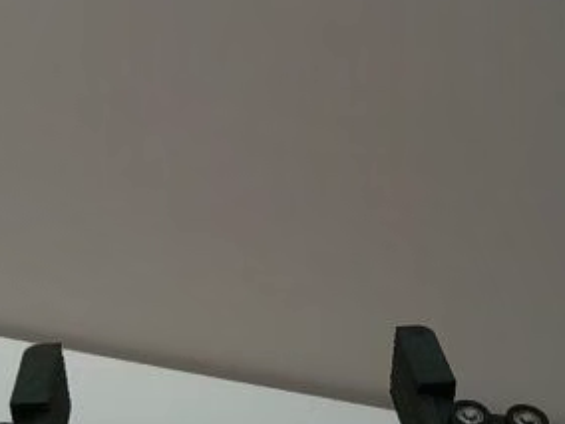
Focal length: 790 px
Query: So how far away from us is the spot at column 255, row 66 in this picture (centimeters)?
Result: 40.2 cm
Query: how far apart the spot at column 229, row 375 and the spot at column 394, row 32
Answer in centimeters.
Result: 23.2 cm
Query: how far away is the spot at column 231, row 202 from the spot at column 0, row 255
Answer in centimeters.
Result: 15.3 cm
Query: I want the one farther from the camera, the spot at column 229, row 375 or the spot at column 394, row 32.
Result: The spot at column 229, row 375
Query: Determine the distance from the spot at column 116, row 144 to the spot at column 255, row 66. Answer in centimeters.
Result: 9.4 cm
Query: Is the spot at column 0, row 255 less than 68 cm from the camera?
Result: Yes
